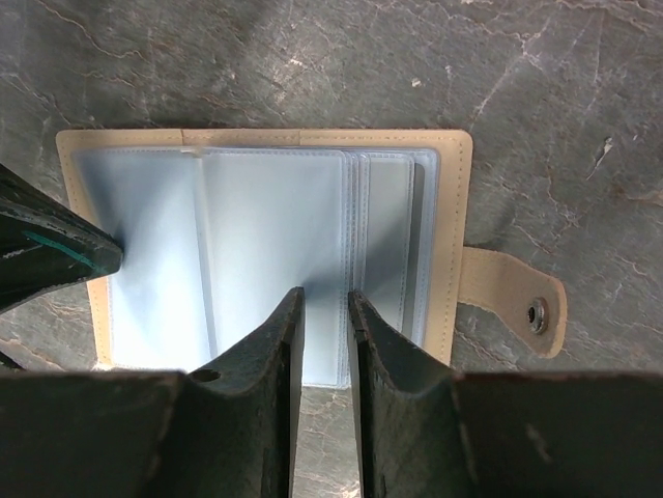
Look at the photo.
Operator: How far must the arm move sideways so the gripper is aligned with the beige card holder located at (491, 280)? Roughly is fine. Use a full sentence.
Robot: The TCP must translate sideways to align with the beige card holder located at (491, 280), by 2 inches right.
